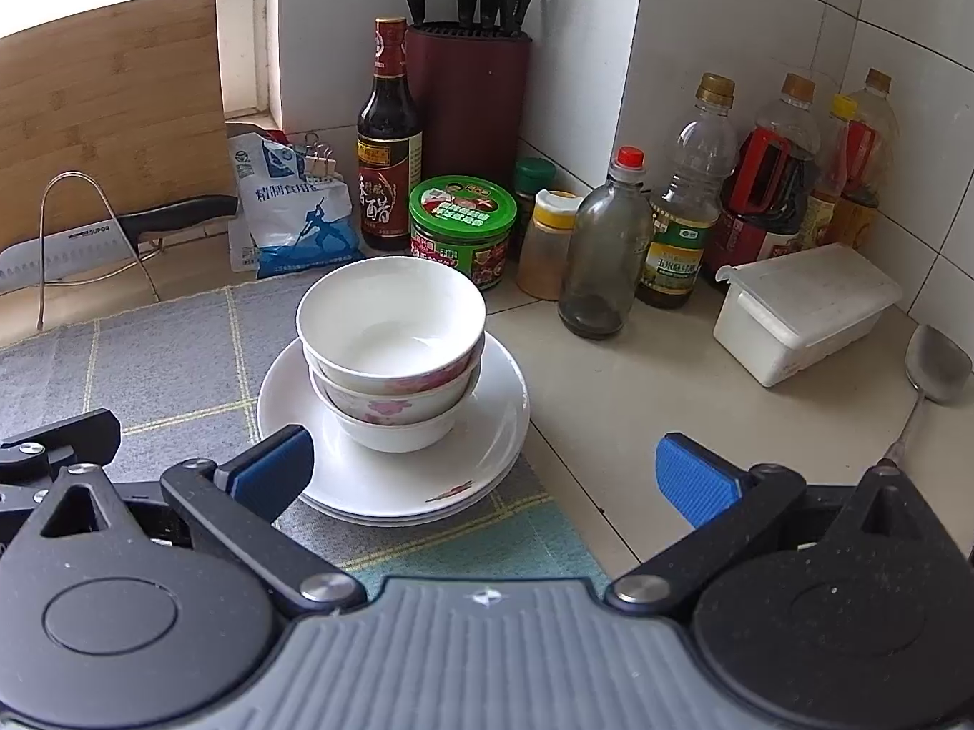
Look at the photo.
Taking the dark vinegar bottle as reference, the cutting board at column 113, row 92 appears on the left side in the photo.
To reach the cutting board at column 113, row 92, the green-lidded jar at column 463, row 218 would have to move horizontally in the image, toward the left.
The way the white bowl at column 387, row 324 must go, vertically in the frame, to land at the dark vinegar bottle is up.
